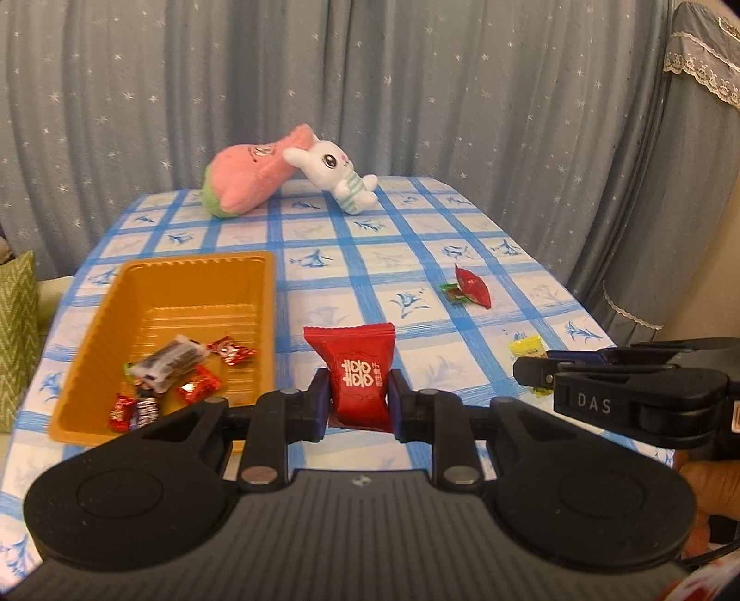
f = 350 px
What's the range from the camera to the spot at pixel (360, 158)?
It's about 85.1 cm away.

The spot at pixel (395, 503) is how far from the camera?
5.3 cm or so.

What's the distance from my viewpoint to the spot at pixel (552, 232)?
Its depth is about 115.0 cm.

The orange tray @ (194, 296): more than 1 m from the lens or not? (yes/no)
No.

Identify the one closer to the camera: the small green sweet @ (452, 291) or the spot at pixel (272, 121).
The small green sweet @ (452, 291) is closest.

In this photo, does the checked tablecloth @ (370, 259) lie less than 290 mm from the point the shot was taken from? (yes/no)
No.

